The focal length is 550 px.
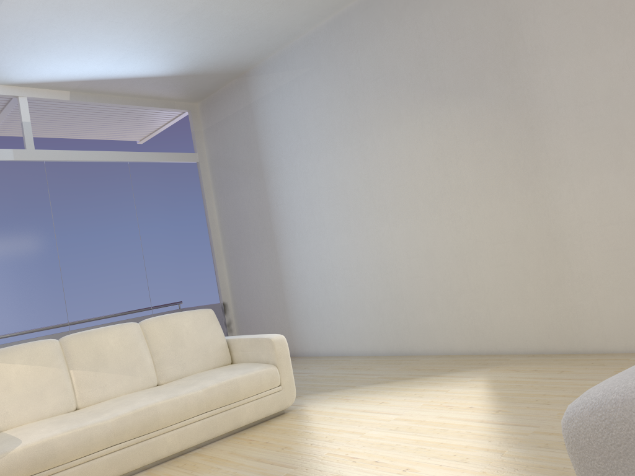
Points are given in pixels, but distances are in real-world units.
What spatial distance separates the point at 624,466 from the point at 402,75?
5.02 meters

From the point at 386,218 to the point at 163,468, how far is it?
3168 millimetres

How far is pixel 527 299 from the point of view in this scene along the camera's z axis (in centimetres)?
451

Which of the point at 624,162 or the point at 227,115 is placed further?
the point at 227,115

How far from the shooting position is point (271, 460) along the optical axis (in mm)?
3048

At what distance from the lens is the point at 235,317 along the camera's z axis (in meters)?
7.52

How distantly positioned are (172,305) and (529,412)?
4951mm

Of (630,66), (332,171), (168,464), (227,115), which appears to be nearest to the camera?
(168,464)

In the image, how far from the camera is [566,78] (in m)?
4.14

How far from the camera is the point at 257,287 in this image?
710 centimetres

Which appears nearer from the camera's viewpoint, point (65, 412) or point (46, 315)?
point (65, 412)

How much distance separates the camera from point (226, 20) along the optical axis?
5445 millimetres

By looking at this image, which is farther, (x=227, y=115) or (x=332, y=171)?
(x=227, y=115)

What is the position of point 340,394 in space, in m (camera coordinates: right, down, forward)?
(0.18, 1.23, 4.31)

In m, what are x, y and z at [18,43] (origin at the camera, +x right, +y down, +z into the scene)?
(-2.81, -1.83, 5.18)

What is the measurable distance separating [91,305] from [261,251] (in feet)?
6.87

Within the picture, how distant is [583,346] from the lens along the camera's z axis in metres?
4.22

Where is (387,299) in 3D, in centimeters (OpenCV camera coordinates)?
(71, 62, 557)

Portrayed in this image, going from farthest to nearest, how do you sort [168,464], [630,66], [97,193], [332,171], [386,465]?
[97,193]
[332,171]
[630,66]
[168,464]
[386,465]

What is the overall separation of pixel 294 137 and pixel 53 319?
11.0 feet

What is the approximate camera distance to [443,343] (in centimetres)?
513

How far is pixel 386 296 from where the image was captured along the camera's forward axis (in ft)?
18.3

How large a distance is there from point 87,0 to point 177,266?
3438 mm
